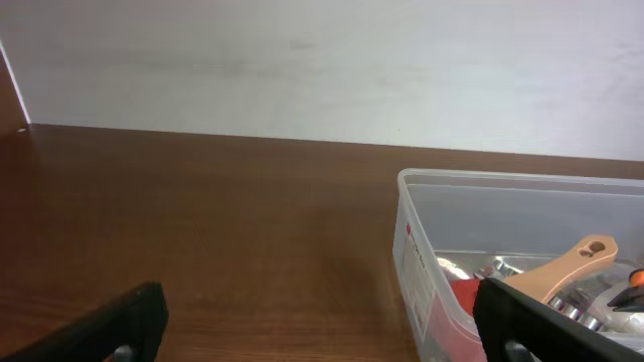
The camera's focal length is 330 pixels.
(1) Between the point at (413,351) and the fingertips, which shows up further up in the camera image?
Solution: the fingertips
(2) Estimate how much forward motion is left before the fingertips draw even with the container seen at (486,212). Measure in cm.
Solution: 22.4
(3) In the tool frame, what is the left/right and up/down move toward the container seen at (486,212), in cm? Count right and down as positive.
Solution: [17.5, 10.9]
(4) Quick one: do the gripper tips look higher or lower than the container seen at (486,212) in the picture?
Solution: lower
